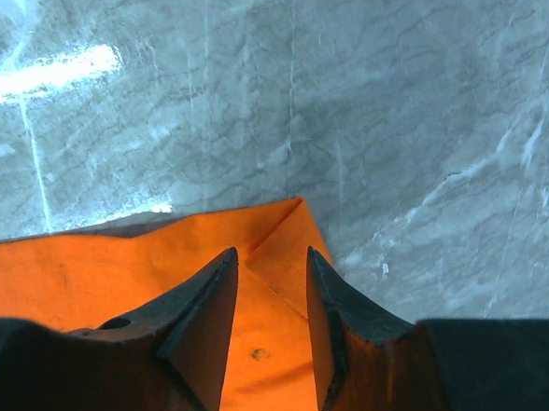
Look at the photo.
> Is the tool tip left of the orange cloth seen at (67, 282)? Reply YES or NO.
NO
